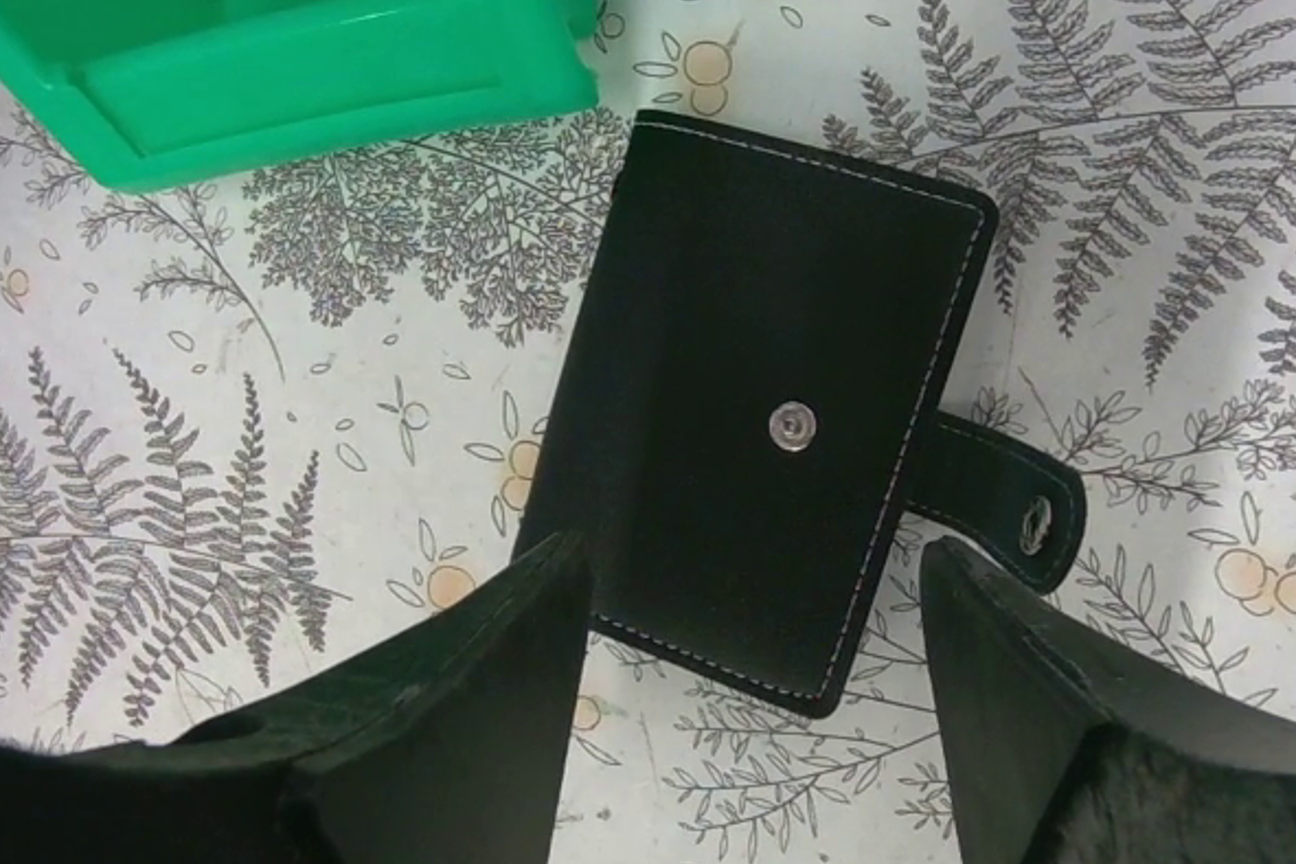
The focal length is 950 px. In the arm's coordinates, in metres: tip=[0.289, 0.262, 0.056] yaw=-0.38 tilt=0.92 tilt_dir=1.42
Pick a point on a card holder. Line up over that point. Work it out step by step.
Card holder: at (753, 437)
Where the gripper would land: (804, 540)
Offset right in the image ≈ -0.010 m
Offset up in the image ≈ 0.020 m
Image right, in the arm's axes = (cos(yaw), sin(yaw)) = (cos(-0.38), sin(-0.38)) = (0.929, -0.371)
Image up, in the arm's axes = (-sin(yaw), cos(yaw)) = (0.371, 0.929)
Move = offset right × image right + offset up × image up = -0.010 × (0.929, -0.371) + 0.020 × (0.371, 0.929) = (-0.002, 0.022) m
Goal = tip + move = (0.289, 0.262) + (-0.002, 0.022) = (0.287, 0.284) m
Length of the move = √((-0.002)² + 0.022²) = 0.022 m
Lined up already (within 0.02 m)? 0.022 ≥ 0.02, so no
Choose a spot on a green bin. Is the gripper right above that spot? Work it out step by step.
Green bin: at (224, 38)
Where the gripper would land: (804, 540)
Offset right in the image ≈ -0.109 m
Offset up in the image ≈ 0.098 m
Image right, in the arm's axes = (cos(yaw), sin(yaw)) = (cos(-0.38), sin(-0.38)) = (0.929, -0.371)
Image up, in the arm's axes = (-sin(yaw), cos(yaw)) = (0.371, 0.929)
Move = offset right × image right + offset up × image up = -0.109 × (0.929, -0.371) + 0.098 × (0.371, 0.929) = (-0.065, 0.131) m
Goal = tip + move = (0.289, 0.262) + (-0.065, 0.131) = (0.224, 0.393) m
Length of the move = √((-0.065)² + 0.131²) = 0.146 m
Lined up (within 0.02 m)? 0.146 ≥ 0.02, so no
